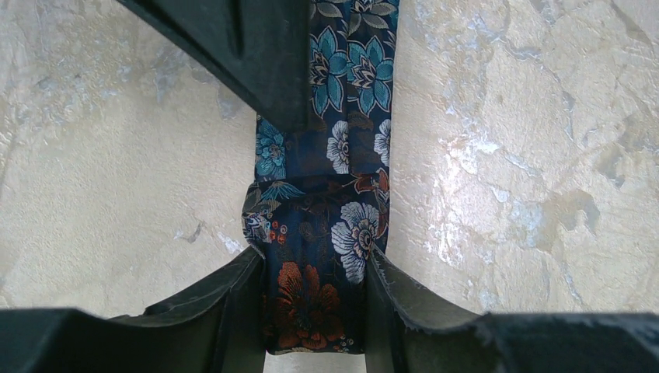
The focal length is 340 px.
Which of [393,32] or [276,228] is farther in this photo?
[393,32]

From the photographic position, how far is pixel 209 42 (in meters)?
0.098

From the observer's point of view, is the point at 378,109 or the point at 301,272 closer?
the point at 301,272

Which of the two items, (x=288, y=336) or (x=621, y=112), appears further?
(x=621, y=112)

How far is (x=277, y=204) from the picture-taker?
0.125 meters

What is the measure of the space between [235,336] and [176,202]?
11.2 cm

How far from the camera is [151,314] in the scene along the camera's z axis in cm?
6.9

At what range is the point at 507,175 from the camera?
0.570 ft

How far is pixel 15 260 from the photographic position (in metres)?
0.168

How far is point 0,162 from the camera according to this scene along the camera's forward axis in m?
0.171

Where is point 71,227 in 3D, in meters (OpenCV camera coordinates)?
(-0.133, 0.020, 0.169)

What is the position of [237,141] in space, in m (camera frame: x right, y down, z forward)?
(-0.050, -0.024, 0.174)

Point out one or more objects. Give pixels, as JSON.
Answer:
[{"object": "navy tie", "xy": [353, 148]}]

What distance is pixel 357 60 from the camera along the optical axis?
0.527ft

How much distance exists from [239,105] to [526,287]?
17.4 cm

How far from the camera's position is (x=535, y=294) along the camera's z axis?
6.65 inches

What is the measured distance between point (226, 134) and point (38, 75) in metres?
0.105

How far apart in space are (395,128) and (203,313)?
135 mm
